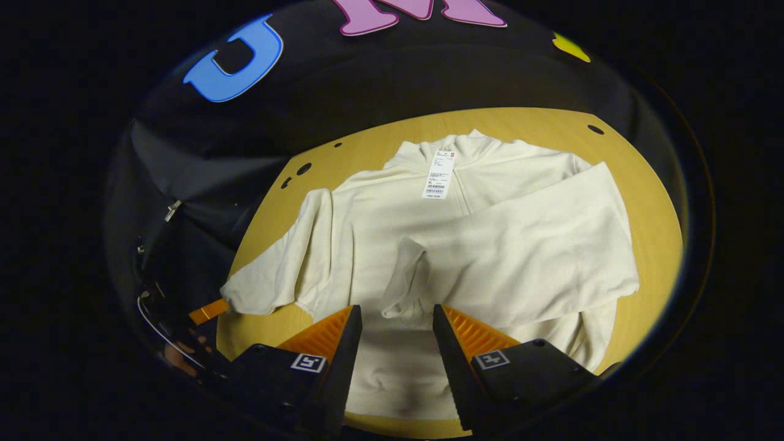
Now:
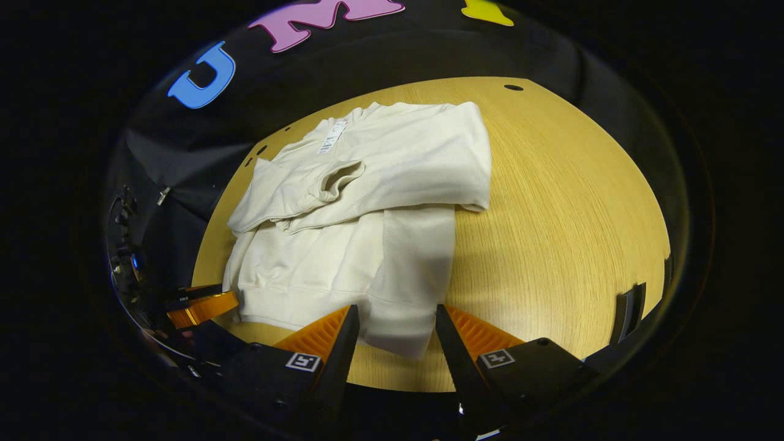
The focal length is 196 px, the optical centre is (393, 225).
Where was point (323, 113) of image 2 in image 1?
[390, 129]
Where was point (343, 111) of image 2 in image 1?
[423, 131]
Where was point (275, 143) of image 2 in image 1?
[325, 163]
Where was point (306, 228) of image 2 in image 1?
hidden
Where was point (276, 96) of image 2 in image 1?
[330, 99]
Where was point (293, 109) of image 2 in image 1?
[350, 120]
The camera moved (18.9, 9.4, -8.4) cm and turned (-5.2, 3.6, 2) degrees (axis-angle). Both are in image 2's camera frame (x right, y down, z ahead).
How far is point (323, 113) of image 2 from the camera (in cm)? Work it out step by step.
In image 1: (390, 129)
Lens distortion: too large to triangulate
Depth ~ 53.3 cm
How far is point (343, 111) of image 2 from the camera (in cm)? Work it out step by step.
In image 1: (423, 131)
Lens distortion: too large to triangulate
Depth ~ 47.7 cm
